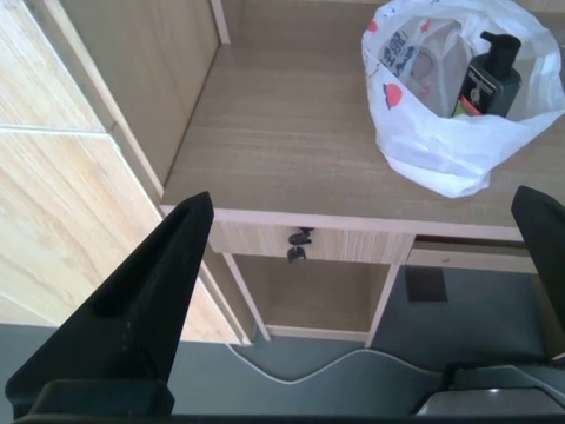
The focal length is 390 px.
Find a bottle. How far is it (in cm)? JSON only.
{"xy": [491, 86], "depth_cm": 45.3}
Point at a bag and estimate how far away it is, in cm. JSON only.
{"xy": [444, 148], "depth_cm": 43.1}
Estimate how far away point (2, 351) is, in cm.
109.0
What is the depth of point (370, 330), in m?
0.934
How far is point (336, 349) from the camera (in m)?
1.068
